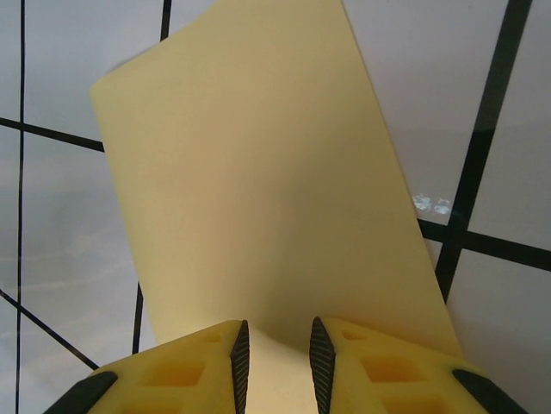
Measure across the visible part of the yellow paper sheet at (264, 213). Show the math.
True size ~ 10.3 cm
Endpoints: (200, 16), (307, 341)
Apparent size = sqrt((307 - 200)**2 + (341 - 16)**2) = 342 px
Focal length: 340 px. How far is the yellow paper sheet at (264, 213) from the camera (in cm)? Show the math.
Depth = focal length * true size / apparent size = 340 * 10.3 / 342 = 10.2 cm
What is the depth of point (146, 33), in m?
0.119
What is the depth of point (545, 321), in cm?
6.8
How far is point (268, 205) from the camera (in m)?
0.098
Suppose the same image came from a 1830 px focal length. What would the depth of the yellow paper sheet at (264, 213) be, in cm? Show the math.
Depth = focal length * true size / apparent size = 1830 * 10.3 / 342 = 55.1 cm
